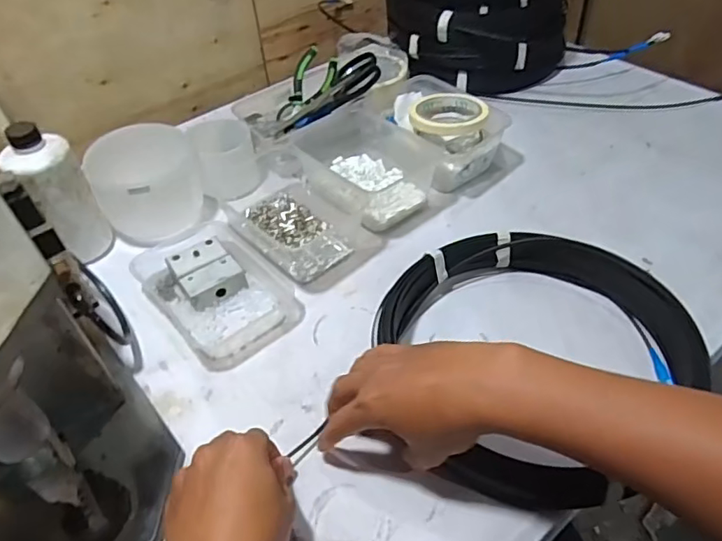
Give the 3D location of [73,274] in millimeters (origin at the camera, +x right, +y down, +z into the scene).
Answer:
(-257, 4, 490)

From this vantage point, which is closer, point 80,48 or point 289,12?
point 80,48

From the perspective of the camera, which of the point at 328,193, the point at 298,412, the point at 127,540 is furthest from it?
the point at 328,193

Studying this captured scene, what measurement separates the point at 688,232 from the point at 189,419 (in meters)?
0.57

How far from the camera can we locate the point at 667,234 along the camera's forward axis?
0.62 m

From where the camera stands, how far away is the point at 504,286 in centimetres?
58.7

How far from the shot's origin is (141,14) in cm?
86.0

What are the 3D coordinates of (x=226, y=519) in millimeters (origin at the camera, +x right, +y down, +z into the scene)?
(-84, 157, 343)

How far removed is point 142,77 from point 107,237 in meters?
0.37

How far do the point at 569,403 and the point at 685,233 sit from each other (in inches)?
15.48

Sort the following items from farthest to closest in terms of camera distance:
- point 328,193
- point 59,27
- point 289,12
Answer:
point 289,12 > point 59,27 > point 328,193

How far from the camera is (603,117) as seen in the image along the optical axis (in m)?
0.80

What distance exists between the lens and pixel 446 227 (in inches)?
26.01

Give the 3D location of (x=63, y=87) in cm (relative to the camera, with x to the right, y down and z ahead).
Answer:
(-44.9, -27.6, 83.6)

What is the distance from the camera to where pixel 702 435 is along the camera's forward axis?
301mm

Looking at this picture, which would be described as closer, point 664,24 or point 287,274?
point 287,274

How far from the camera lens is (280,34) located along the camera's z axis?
3.373 ft

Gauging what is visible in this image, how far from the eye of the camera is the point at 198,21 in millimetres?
923

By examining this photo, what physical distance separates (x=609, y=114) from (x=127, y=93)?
751mm

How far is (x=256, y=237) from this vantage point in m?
0.65

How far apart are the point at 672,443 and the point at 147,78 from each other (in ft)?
2.97

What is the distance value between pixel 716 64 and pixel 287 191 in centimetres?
118.0

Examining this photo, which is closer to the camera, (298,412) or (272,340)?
(298,412)
